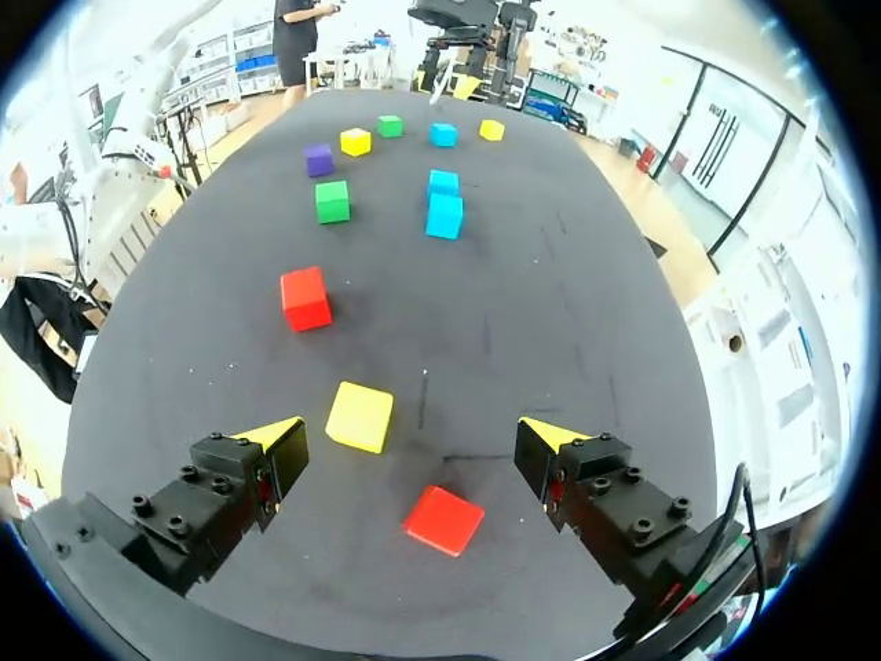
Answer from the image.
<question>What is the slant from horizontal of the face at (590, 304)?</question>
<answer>0°</answer>
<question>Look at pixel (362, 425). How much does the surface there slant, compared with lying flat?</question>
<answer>1°</answer>
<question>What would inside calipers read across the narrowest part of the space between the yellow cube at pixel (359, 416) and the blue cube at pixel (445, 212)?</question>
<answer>16 centimetres</answer>
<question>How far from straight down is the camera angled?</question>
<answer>32°</answer>
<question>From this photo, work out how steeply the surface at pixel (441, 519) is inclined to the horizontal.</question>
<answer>2°</answer>
